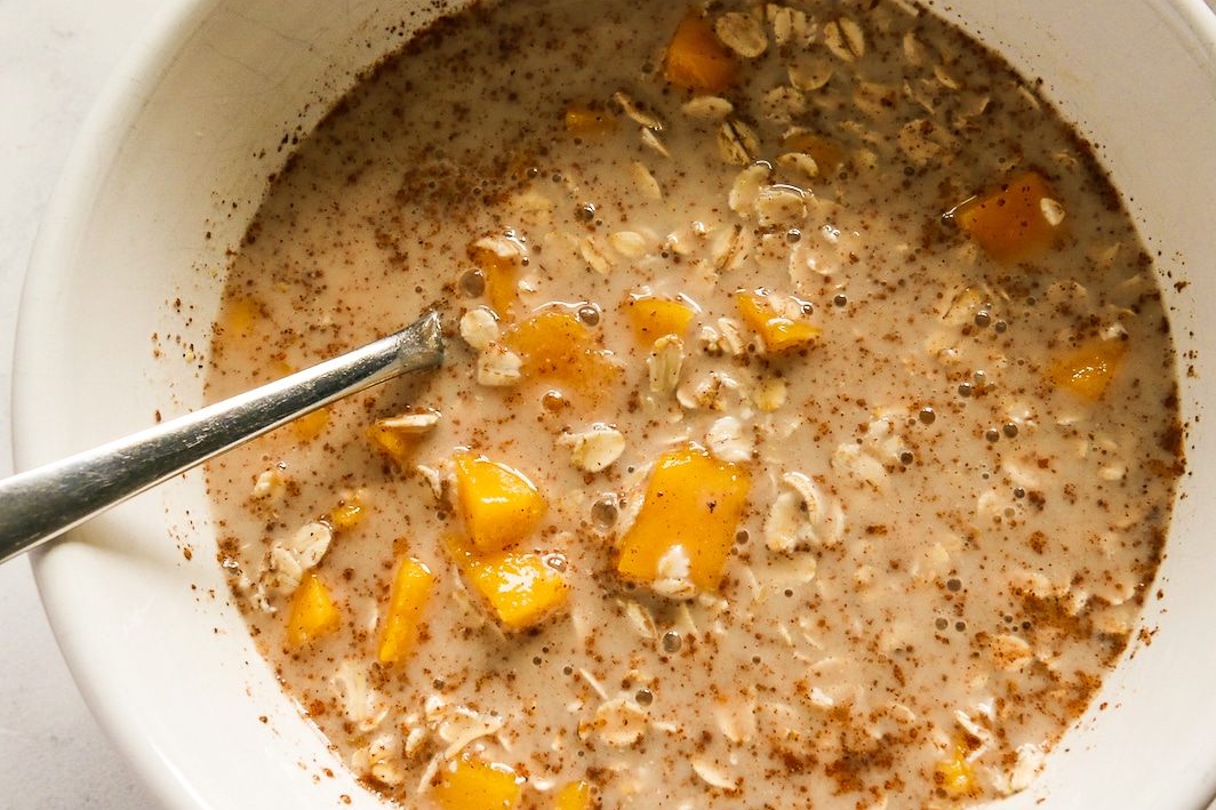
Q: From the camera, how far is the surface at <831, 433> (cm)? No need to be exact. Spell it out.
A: twenty-five centimetres
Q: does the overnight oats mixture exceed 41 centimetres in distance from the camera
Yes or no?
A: no
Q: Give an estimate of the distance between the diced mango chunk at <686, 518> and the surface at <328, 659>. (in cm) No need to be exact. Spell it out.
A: five centimetres
